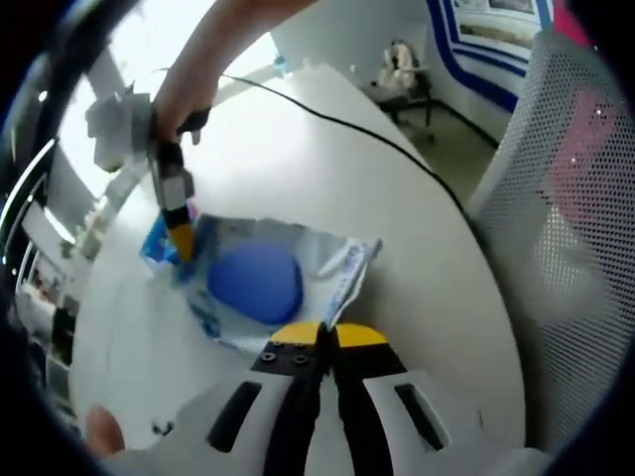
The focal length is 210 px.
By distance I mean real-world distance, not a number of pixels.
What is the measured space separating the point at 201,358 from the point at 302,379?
152 mm

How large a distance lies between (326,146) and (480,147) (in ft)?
5.755

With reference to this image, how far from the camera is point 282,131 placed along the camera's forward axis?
0.391m

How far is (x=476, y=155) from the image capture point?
4.160 feet

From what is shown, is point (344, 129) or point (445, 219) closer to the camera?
point (445, 219)

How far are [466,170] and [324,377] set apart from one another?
1578mm

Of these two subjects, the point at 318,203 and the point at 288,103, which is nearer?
the point at 318,203

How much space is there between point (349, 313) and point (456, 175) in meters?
1.451

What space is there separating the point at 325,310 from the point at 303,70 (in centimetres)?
152.5

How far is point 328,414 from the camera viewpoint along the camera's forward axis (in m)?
0.100

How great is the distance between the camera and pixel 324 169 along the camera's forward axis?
0.257 metres

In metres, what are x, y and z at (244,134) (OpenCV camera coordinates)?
(-0.210, -0.256, 0.474)

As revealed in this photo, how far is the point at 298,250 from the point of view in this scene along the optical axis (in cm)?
17.5

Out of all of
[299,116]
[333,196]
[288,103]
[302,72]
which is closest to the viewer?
[333,196]

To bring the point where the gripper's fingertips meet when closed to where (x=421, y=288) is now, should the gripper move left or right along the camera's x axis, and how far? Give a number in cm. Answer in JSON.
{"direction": "right", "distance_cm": 7.1}

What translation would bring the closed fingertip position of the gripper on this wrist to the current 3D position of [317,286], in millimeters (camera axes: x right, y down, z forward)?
(-4, -12, 27)

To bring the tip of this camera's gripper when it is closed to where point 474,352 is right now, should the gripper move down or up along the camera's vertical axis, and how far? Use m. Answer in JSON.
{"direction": "down", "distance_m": 0.028}

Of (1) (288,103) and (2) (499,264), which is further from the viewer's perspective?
(1) (288,103)

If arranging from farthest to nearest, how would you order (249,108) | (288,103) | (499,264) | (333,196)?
(249,108), (288,103), (333,196), (499,264)

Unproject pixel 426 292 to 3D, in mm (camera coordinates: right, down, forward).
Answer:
(71, 42, 134)

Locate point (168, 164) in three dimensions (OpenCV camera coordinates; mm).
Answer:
(-138, -61, 139)

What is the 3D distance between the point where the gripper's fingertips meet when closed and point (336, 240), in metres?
0.061

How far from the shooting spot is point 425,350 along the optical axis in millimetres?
110

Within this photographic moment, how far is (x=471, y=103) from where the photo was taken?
1.327 meters

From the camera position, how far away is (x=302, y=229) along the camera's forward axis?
7.20 inches

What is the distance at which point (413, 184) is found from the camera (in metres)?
0.197

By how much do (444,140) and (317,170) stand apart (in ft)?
5.627
